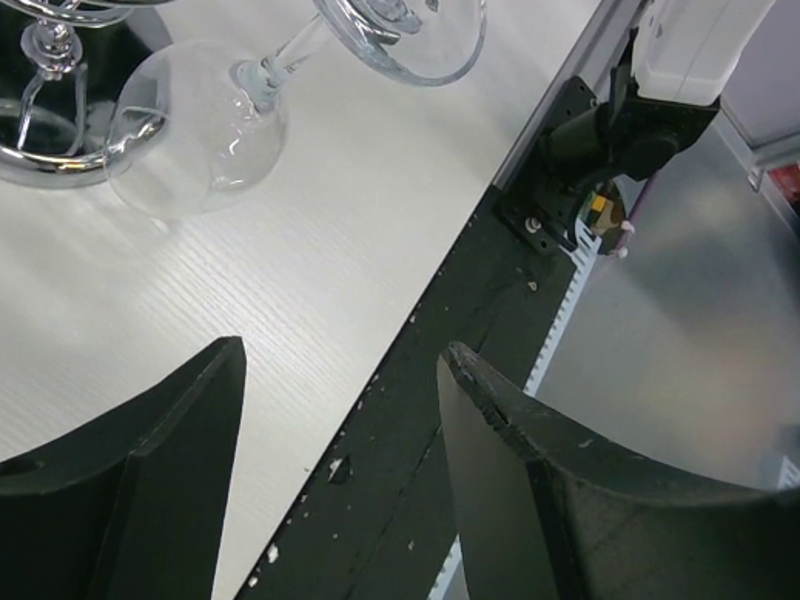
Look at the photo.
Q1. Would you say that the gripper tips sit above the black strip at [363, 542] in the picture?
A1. Yes.

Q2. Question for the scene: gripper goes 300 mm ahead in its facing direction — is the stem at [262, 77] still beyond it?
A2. No.

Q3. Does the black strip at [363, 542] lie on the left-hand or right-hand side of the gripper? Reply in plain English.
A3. Horizontally, the black strip at [363, 542] is offset from the gripper to the right.

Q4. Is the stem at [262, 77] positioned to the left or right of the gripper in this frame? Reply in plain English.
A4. Horizontally, the stem at [262, 77] is offset from the gripper to the left.

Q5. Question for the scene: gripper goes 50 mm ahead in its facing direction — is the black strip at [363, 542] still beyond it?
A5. No.

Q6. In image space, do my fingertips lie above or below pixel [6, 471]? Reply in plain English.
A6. In the photo, the fingertips are above pixel [6, 471].

